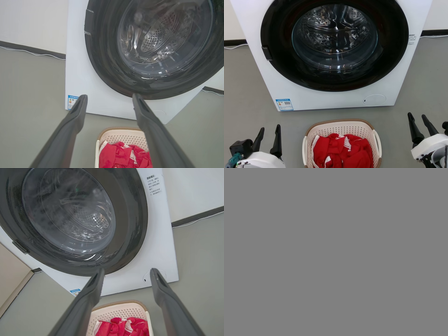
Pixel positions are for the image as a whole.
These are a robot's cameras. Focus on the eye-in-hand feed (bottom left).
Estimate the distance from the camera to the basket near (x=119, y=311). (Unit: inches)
17.2
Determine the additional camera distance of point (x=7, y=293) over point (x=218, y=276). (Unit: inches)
25.4
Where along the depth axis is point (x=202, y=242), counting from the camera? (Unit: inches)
23.0
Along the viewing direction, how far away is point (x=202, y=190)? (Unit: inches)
24.1
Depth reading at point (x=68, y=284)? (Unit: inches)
23.6
